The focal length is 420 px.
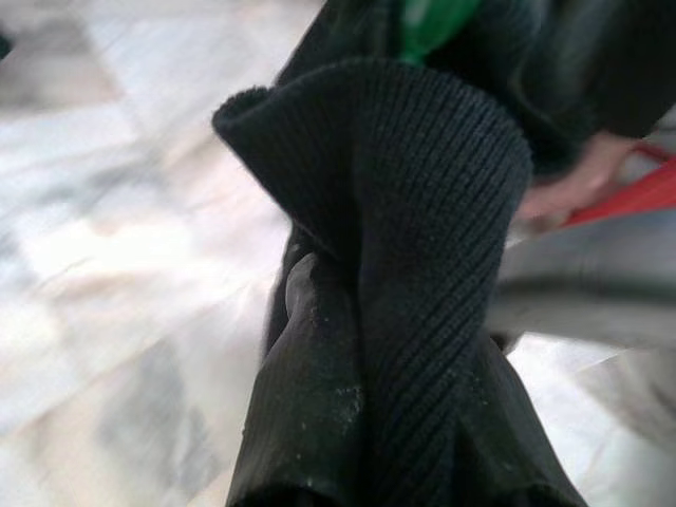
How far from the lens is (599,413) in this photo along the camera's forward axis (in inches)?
33.68

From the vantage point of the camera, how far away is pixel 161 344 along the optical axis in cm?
72.7

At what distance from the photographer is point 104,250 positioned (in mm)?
769

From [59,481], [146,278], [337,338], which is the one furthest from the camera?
[146,278]

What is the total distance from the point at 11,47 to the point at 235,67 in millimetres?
446

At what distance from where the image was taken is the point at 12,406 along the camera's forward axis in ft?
2.143

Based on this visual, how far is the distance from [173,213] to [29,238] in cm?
25.1

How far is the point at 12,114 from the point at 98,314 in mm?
459

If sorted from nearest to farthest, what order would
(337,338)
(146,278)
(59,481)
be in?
(337,338)
(59,481)
(146,278)

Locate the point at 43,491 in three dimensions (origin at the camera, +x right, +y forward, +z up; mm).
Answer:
(-448, 628, -354)

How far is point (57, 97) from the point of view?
0.856 m

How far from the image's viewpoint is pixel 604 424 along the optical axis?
85.1 cm

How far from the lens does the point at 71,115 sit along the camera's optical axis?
2.782 ft

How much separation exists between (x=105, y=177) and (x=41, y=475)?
51.8 cm

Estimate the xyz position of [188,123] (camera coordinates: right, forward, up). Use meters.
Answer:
(-0.327, 0.889, 0.279)

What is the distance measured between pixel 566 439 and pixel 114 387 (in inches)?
32.86

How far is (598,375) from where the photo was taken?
2.889 feet

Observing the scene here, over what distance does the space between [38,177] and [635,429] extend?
4.200 ft

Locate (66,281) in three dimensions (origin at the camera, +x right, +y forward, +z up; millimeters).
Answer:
(-486, 734, -46)

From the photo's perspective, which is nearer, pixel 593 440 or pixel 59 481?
pixel 59 481

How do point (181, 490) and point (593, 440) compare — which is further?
point (593, 440)

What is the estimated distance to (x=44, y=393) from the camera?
26.25 inches

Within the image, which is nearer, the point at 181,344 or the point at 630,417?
the point at 181,344
